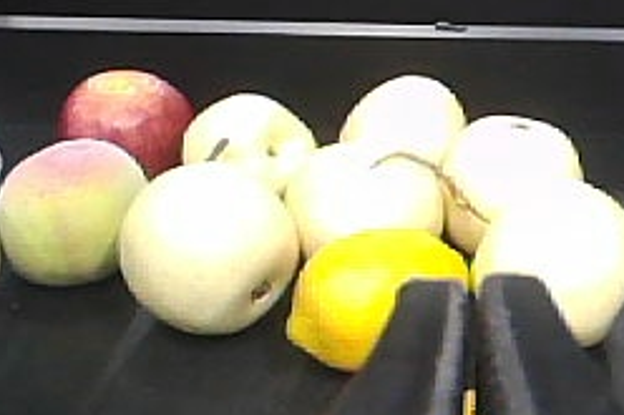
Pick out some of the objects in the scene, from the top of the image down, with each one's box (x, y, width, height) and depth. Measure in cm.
- red apple: [58, 68, 138, 108]; 71.6 cm
- yellow lemon: [287, 229, 181, 143]; 56.3 cm

